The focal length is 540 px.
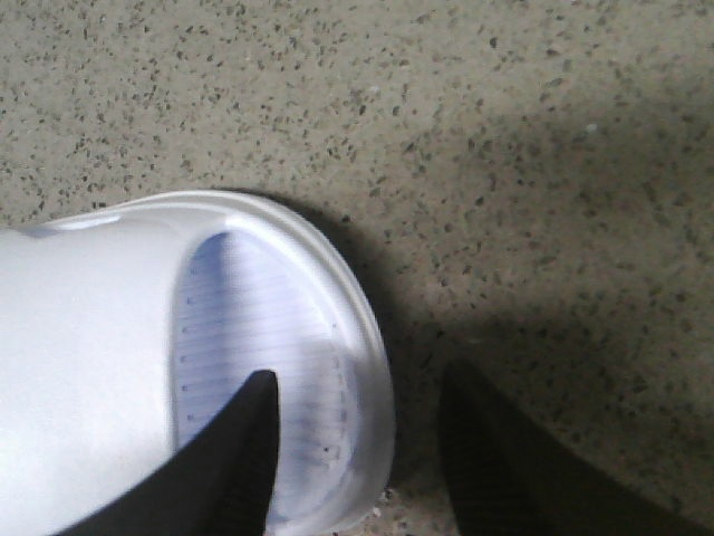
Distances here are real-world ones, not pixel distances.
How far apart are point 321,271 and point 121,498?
0.240ft

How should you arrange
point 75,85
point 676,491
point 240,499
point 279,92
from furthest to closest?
point 75,85
point 279,92
point 676,491
point 240,499

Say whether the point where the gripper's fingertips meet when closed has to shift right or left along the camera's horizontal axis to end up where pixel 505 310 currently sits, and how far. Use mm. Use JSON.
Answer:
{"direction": "right", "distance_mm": 38}

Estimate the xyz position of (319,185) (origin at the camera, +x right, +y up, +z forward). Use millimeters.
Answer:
(-13, 22, 168)

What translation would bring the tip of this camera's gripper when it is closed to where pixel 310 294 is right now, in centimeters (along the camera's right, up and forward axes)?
(-1.4, 2.2, 2.2)

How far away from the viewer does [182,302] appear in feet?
0.457

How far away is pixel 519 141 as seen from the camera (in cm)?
15.1

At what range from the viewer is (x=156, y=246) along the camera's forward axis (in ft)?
0.461

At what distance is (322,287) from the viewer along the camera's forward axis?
0.134 metres

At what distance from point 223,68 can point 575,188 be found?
119mm

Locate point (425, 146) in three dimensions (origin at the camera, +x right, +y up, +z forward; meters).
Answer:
(0.019, 0.032, 0.159)

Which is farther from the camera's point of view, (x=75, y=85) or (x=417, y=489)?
(x=75, y=85)

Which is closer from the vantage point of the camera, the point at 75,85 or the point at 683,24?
the point at 683,24

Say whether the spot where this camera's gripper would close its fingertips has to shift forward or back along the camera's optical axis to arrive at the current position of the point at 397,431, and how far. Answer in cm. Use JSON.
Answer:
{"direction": "forward", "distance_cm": 3.4}

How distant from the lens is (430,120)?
16.0cm

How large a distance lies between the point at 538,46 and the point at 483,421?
0.367 ft

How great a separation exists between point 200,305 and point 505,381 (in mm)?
84

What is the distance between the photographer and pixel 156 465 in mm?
124

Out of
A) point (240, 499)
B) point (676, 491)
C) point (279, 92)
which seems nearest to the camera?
point (240, 499)

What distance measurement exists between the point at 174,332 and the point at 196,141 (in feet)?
0.254

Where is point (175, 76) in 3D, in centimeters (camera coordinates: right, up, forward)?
(-6.4, 6.2, 19.0)

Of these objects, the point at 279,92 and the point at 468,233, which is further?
the point at 279,92

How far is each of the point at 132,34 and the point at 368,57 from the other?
0.301 feet

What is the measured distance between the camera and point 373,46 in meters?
0.169

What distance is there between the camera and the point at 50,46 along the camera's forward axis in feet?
0.689

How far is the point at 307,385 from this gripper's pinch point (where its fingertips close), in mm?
27

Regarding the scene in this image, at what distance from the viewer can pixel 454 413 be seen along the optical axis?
101 millimetres
